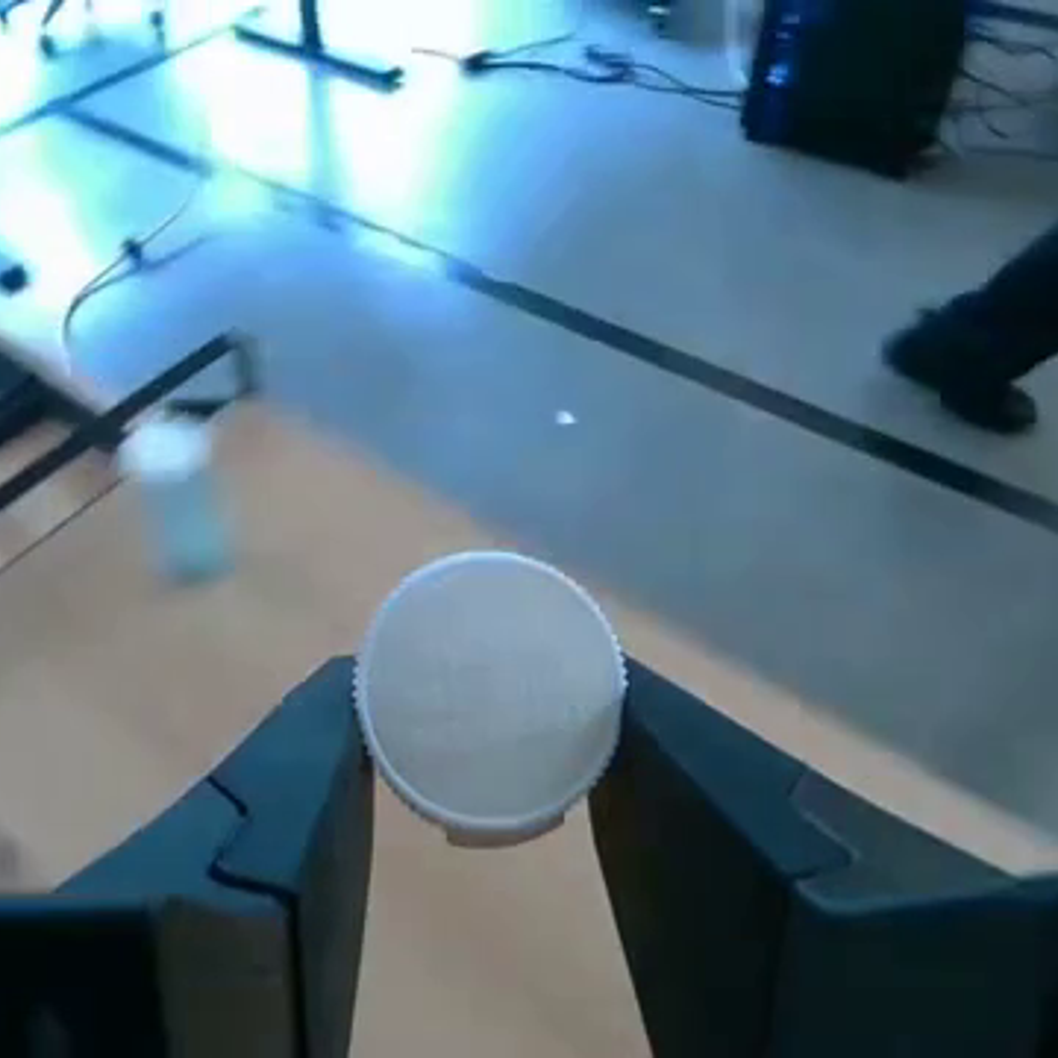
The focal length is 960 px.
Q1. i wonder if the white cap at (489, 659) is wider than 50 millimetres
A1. No

